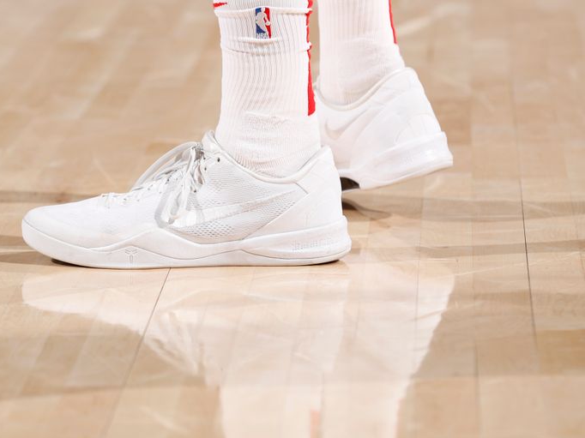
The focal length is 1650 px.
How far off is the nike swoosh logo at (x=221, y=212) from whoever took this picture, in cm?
Around 159.9 centimeters.
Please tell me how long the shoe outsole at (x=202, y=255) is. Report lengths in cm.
About 31.0 centimeters, I think.
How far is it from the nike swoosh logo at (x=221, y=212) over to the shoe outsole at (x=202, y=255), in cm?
About 4.6 centimeters, straight-line.
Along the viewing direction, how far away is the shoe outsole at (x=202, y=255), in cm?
Close to 160.6 centimeters.
